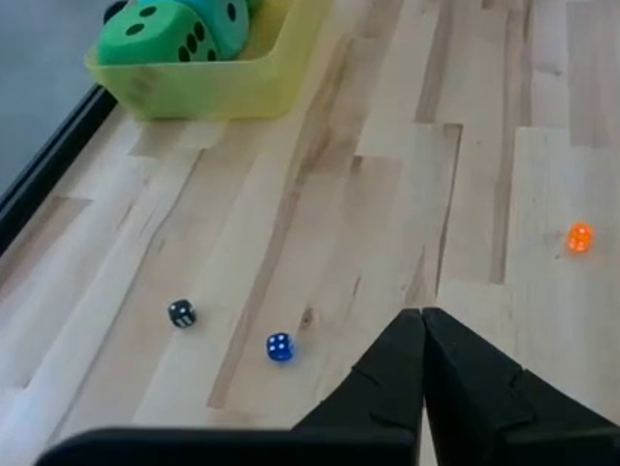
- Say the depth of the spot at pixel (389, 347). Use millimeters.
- 81 millimeters or so.
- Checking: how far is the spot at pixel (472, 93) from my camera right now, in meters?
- Its depth is about 0.43 meters.
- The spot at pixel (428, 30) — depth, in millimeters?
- Around 499 millimeters.
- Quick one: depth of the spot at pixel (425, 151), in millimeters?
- Estimated at 398 millimeters.
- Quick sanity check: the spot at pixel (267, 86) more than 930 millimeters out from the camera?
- No.
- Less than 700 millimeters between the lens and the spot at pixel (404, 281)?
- Yes.
